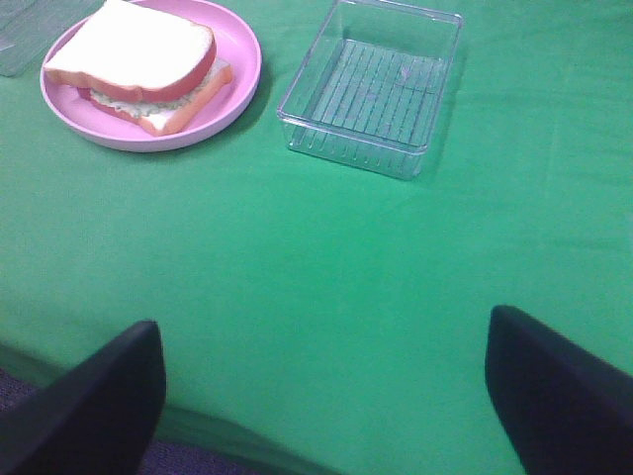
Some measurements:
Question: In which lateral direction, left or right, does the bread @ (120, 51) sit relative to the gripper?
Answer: Left

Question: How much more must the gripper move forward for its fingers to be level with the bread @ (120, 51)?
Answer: 37.4 cm

